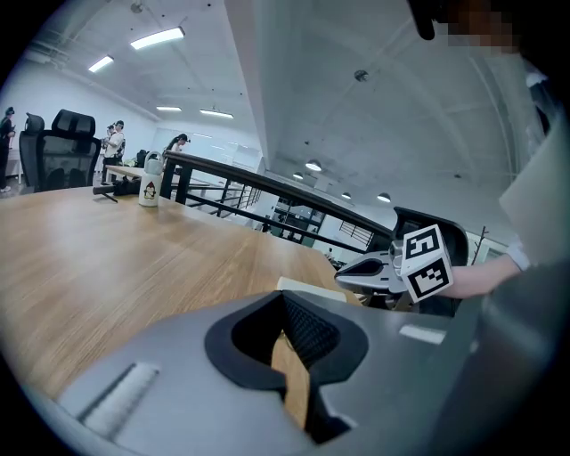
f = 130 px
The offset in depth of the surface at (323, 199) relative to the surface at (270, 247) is 0.29 m.
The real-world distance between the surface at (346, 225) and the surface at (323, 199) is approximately 6.89 m.
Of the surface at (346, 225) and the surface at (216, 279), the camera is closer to the surface at (216, 279).
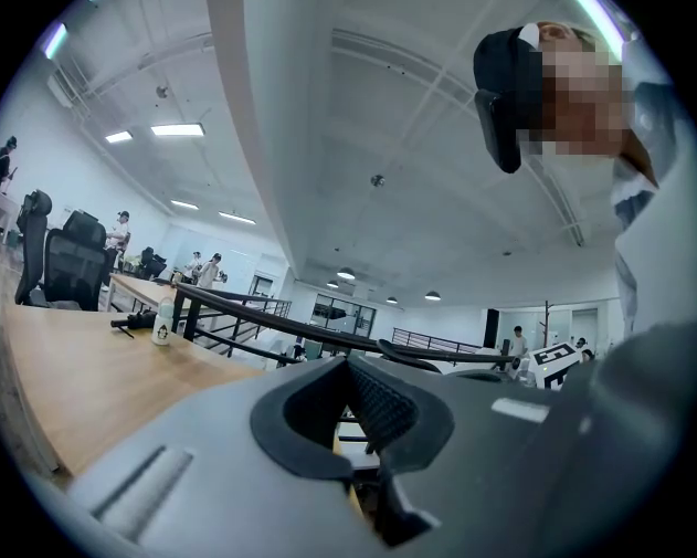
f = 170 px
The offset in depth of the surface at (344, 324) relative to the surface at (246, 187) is 3.05 m.
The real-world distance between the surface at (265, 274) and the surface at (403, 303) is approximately 5.68 m.
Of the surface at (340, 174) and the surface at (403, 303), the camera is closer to the surface at (340, 174).
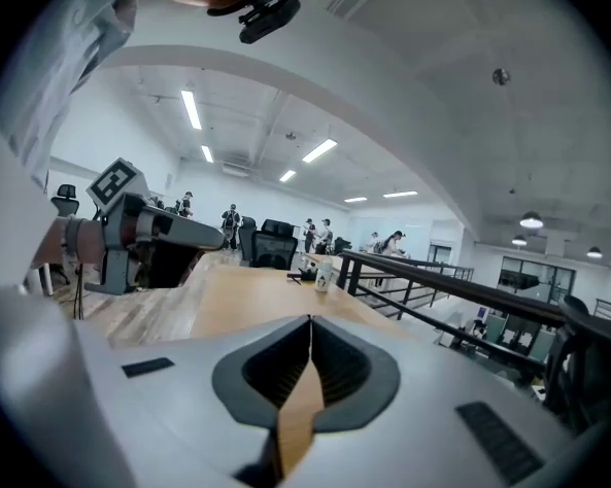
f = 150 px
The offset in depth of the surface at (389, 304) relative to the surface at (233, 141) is -2.99 m.
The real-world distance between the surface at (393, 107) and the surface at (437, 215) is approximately 4.67 m.
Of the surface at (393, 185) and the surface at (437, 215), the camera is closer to the surface at (437, 215).
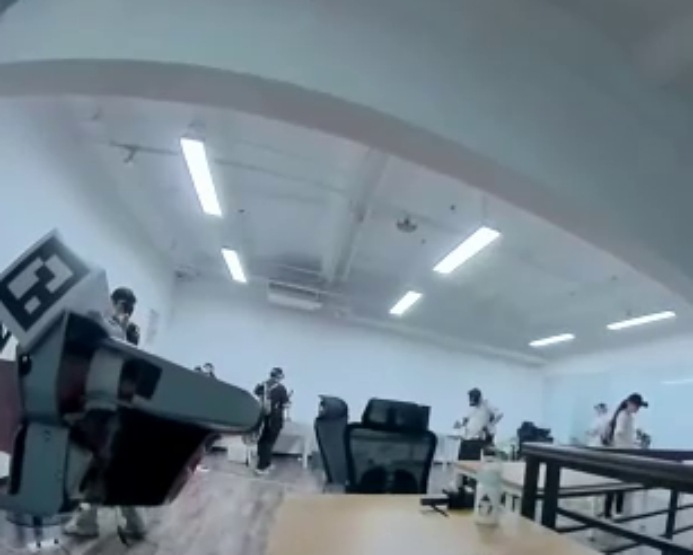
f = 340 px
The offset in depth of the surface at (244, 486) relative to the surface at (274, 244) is -1.89 m.
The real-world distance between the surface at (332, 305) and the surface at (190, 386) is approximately 6.04 m.
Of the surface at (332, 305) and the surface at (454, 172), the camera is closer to the surface at (454, 172).
